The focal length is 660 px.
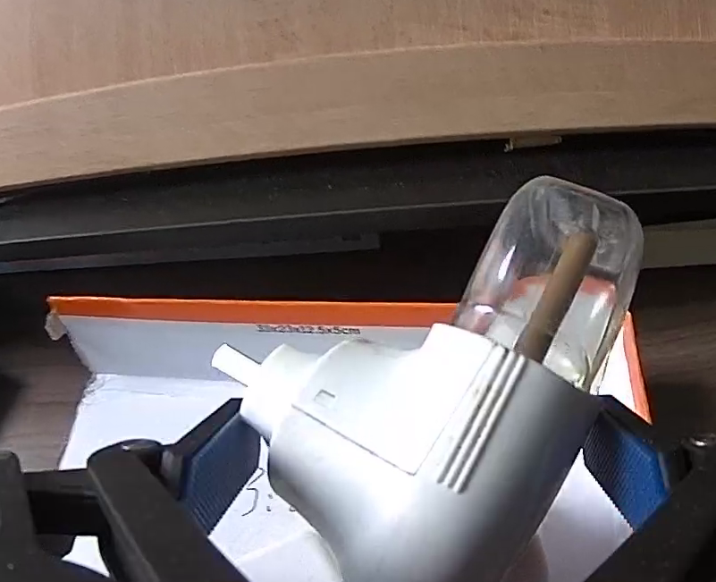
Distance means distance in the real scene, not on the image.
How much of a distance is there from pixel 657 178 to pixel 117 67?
0.722 ft

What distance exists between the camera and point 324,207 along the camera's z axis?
0.236m

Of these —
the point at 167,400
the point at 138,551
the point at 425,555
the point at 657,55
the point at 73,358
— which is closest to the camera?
the point at 138,551

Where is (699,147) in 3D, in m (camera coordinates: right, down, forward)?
(0.133, -0.055, 0.233)

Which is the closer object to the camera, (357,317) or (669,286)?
(357,317)

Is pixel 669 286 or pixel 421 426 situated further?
pixel 669 286

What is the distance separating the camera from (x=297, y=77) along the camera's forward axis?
0.776 feet

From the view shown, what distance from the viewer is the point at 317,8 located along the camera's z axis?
244 millimetres

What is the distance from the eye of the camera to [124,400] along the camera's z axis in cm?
27.9

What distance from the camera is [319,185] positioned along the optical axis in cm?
24.3

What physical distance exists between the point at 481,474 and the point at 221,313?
16.8cm

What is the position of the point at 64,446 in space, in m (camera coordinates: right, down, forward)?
(-0.129, 0.069, 0.268)

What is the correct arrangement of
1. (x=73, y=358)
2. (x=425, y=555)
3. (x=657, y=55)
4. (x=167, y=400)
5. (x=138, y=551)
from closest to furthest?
1. (x=138, y=551)
2. (x=425, y=555)
3. (x=657, y=55)
4. (x=167, y=400)
5. (x=73, y=358)

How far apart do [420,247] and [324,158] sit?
0.086 m

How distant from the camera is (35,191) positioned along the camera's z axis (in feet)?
0.863

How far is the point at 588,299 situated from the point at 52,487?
0.094m

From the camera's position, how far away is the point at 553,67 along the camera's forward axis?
0.749 ft

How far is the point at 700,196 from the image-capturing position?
0.730 feet

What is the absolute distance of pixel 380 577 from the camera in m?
0.101

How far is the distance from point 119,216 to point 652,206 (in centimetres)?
20.2

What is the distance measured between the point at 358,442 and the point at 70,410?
0.724 feet

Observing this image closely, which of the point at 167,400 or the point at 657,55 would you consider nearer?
the point at 657,55

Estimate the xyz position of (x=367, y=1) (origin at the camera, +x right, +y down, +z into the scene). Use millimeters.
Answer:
(2, -112, 242)
